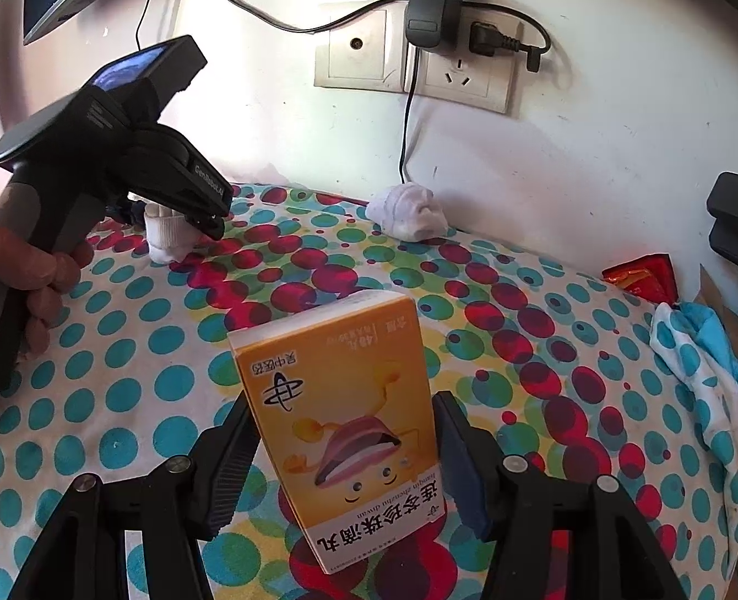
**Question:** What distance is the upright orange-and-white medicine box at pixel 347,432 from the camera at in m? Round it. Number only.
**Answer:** 0.09

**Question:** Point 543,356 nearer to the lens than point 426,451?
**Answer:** Nope.

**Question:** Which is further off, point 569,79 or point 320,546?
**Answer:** point 569,79

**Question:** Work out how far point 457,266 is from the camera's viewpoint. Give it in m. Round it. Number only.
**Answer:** 0.27

